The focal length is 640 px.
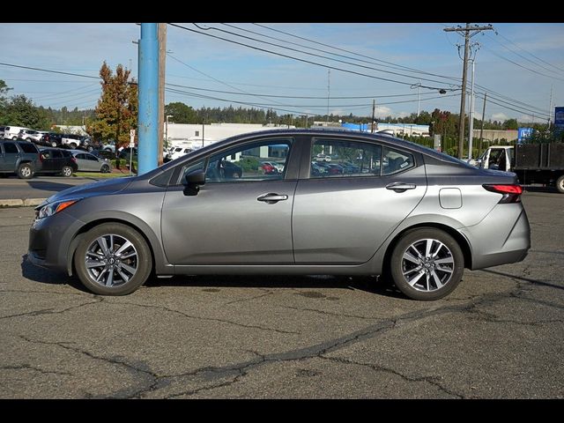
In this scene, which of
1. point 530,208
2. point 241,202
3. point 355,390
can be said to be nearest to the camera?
point 355,390

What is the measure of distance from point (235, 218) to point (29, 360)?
8.00 ft

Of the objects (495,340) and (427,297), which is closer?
(495,340)

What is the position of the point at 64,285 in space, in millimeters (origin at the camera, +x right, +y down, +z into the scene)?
(-2370, 803, 6945)

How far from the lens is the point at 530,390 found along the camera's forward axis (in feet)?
13.6

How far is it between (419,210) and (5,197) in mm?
15486

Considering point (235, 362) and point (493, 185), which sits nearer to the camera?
point (235, 362)

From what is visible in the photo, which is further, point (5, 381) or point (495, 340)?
point (495, 340)

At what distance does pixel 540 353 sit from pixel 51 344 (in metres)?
3.78

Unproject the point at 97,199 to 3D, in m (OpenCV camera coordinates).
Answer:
(-1.87, -0.12, 6.46)

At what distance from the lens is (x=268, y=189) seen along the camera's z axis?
252 inches

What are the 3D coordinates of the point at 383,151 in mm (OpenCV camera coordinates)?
(1058, -627, 6613)

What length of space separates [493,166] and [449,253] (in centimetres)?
2555

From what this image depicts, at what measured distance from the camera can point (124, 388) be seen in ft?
13.5

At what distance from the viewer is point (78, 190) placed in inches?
264

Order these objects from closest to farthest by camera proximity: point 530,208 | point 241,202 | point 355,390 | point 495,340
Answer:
1. point 355,390
2. point 495,340
3. point 241,202
4. point 530,208

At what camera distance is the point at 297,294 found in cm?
671

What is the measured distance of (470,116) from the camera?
173 feet

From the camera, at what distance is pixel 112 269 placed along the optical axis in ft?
21.2

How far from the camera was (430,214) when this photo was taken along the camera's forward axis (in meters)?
6.37

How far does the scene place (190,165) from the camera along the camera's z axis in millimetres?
6602

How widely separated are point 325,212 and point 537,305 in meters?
2.33

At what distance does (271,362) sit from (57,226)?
303 centimetres
